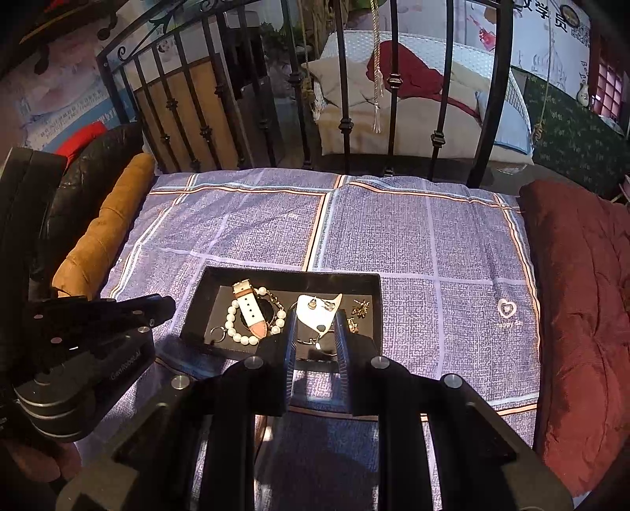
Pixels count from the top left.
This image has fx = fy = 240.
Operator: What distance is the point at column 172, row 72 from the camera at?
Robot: 495 millimetres
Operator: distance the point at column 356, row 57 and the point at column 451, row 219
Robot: 1349 millimetres
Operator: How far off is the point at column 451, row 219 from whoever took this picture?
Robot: 318 millimetres
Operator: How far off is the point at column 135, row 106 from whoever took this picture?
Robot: 609 millimetres
